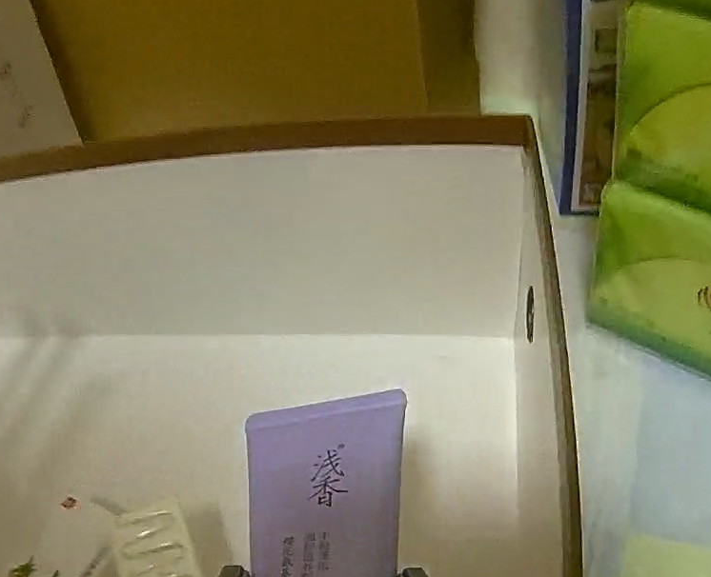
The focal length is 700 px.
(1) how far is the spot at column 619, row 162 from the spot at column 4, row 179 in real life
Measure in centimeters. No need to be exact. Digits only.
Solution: 26
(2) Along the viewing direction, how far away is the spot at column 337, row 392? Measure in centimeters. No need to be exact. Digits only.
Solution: 31
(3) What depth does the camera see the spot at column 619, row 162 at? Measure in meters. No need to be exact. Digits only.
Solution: 0.26
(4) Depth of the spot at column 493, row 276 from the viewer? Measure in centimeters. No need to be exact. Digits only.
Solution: 30
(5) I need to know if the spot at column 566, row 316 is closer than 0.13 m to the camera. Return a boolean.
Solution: false
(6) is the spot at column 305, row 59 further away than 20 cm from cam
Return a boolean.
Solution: true
